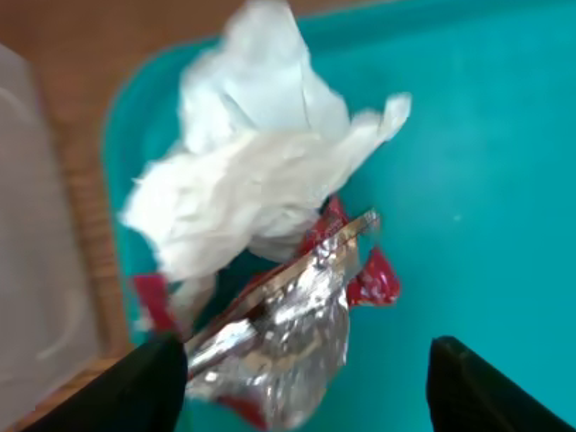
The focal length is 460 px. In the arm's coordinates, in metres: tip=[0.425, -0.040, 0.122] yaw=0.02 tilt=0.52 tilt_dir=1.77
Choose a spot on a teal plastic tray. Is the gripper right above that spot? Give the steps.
Teal plastic tray: pixel (558, 185)
Spot straight below the gripper: (327, 289)
Gap right in the picture ≈ 0.103 m
Gap up in the picture ≈ 0.043 m
Picture right, in the arm's axes = (cos(yaw), sin(yaw)) = (cos(0.02), sin(0.02)) = (1.000, 0.020)
Picture up, in the arm's axes = (-sin(yaw), cos(yaw)) = (-0.020, 1.000)
Move = gap right × picture right + gap up × picture up = 0.103 × (1.000, 0.020) + 0.043 × (-0.020, 1.000) = (0.102, 0.045) m
Target = tip + move = (0.425, -0.040) + (0.102, 0.045) = (0.527, 0.005) m
Distance to move = √(0.102² + 0.045²) = 0.111 m
Lined up (within 0.02 m)? 0.111 ≥ 0.02, so no
